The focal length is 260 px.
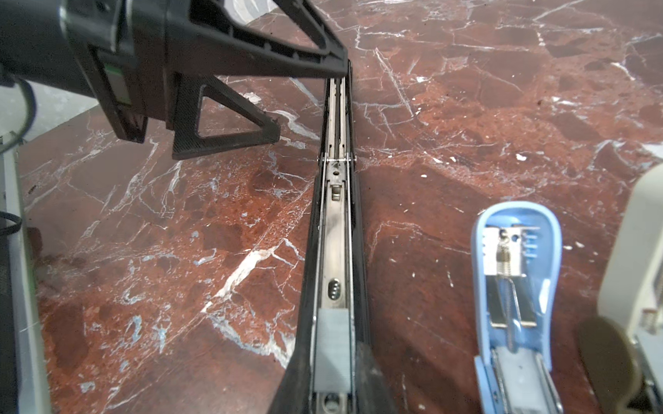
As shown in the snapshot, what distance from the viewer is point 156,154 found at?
10.29 inches

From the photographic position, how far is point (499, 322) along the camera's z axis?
102 mm

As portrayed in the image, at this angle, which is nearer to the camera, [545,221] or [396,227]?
[545,221]

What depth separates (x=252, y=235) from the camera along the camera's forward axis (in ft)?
0.587

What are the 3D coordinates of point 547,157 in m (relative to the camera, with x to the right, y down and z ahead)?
(0.143, -0.031, 0.174)

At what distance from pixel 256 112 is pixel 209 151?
4.6 cm

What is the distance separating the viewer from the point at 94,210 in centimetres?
22.6

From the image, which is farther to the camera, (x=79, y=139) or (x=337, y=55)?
(x=79, y=139)

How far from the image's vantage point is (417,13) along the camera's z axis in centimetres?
35.6

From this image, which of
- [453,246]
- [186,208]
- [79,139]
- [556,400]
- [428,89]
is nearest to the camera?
[556,400]

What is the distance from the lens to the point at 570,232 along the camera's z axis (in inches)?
5.58

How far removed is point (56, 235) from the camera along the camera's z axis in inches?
8.50

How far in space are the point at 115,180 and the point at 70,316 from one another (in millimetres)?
128

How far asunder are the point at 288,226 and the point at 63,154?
1.038 feet

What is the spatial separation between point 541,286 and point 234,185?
7.91 inches

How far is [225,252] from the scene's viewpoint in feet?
0.570

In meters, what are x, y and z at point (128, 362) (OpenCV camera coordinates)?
(-0.112, 0.080, 0.142)

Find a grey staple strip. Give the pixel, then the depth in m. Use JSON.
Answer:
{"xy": [331, 346], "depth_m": 0.081}
